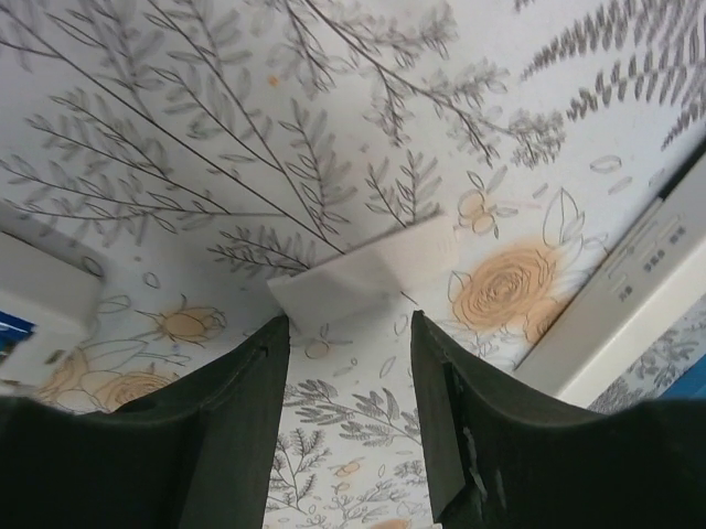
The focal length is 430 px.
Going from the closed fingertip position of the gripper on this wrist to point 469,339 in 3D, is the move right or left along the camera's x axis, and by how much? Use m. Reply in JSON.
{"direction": "right", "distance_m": 0.051}

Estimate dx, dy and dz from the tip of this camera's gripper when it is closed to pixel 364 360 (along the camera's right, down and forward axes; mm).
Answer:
(6, 18, 26)

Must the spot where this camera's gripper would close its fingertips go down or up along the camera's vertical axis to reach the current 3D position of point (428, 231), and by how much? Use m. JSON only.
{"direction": "up", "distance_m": 0.031}

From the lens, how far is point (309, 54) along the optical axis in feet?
0.33

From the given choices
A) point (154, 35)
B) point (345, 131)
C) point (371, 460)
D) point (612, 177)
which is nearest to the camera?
point (154, 35)

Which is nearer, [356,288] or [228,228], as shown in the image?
[228,228]

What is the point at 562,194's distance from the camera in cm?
14.8

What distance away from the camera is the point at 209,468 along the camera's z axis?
68mm

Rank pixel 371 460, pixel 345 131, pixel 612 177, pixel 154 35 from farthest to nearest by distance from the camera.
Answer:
pixel 371 460
pixel 612 177
pixel 345 131
pixel 154 35

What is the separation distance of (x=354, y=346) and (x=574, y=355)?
0.09 m

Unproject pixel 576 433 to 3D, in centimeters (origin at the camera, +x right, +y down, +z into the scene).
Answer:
(2.3, 1.7, 4.4)

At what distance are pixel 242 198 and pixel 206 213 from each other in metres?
0.01

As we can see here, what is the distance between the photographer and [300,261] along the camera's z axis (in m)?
0.14

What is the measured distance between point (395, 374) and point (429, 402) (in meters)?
0.07

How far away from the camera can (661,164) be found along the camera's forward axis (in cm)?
15.2

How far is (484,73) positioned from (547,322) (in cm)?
12.1

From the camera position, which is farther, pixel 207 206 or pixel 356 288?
pixel 356 288

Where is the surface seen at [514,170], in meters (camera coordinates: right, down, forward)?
(0.051, -0.031, 0.136)

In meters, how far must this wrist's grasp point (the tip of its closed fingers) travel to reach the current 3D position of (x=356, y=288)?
0.01

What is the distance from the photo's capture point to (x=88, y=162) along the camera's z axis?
102 millimetres

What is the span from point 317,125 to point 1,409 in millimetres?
93

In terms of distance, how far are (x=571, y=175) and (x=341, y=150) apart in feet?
0.27

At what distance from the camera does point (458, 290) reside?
164mm

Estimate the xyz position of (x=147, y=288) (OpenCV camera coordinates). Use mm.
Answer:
(-61, 6, 128)

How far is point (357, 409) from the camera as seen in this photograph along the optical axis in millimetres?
197

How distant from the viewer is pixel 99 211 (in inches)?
4.33

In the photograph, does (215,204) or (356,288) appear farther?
(356,288)
